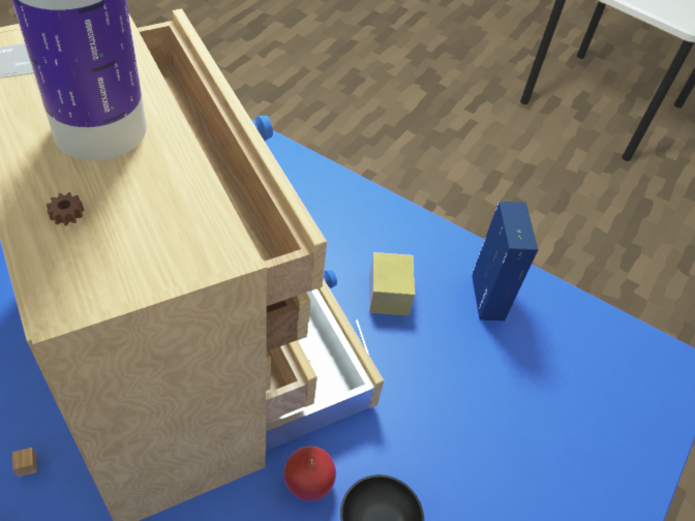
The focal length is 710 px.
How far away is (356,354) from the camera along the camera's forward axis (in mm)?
943

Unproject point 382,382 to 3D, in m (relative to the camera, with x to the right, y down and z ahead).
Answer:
(0.044, 0.158, 0.916)

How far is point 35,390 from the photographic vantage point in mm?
942

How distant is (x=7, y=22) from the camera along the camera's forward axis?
2467mm

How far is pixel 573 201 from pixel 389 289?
1.29 m

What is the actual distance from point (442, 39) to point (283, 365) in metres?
2.04

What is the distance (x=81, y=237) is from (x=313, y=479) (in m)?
0.42

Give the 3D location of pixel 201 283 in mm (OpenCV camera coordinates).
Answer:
(-119, 19, 569)

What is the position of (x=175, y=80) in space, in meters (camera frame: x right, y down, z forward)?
(-0.209, -0.219, 0.853)

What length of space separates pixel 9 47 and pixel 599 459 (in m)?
0.88

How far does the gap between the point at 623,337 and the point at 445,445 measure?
0.34m

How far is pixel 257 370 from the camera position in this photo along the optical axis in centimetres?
70.9

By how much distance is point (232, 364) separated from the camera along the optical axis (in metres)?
0.68

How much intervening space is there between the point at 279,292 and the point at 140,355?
137 mm

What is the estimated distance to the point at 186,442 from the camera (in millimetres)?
755

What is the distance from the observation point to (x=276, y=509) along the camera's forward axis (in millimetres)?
875

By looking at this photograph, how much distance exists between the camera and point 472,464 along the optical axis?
3.077 feet

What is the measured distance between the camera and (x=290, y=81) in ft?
7.85
